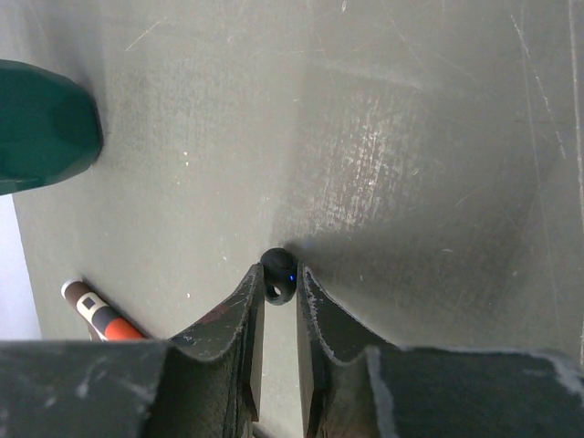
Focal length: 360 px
[request] Is the gap between the camera and the surface at (496,256) smaller than 20 cm?
[reply] Yep
[request] The surface at (509,135) — depth? Use a full sentence.
[reply] The estimated depth of the surface at (509,135) from the camera is 9.4 cm.
[request] What is the distance between the surface at (53,164) and the surface at (496,256), measured point to point? Use a full sentence.
[reply] Going straight from the surface at (53,164) to the surface at (496,256) covers 24.4 cm.
[request] From the surface at (509,135), how far is the surface at (185,70)? Use a full sentence.
[reply] The surface at (185,70) lies at a distance from the surface at (509,135) of about 14.1 cm.
